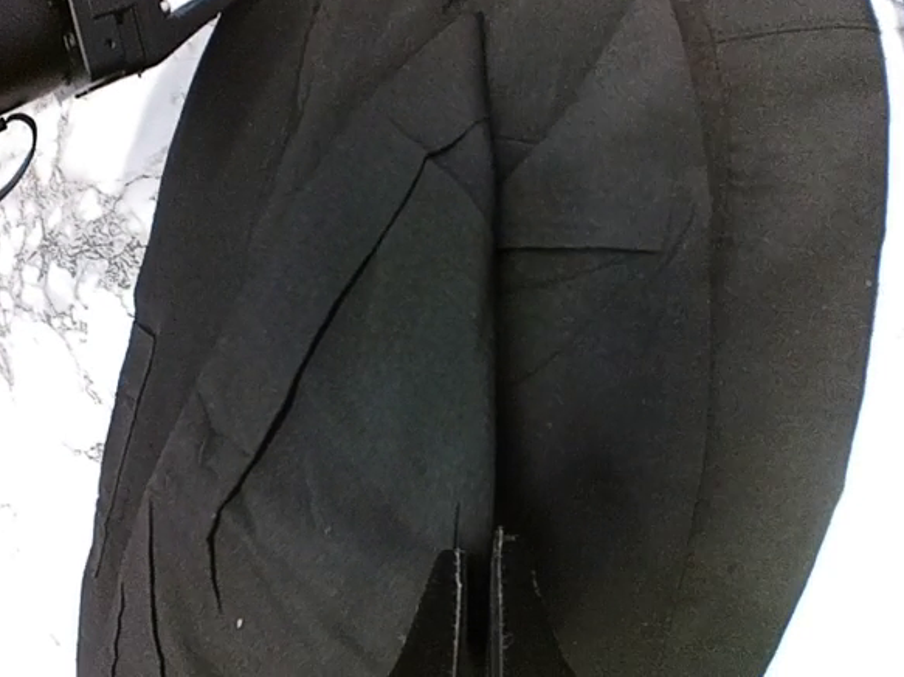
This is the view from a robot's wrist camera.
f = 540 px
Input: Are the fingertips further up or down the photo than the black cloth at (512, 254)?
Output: Down
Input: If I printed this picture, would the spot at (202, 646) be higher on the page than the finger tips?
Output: No
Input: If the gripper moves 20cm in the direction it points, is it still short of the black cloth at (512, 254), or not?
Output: No
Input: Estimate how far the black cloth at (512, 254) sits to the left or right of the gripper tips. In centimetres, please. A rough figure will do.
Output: 2cm to the right
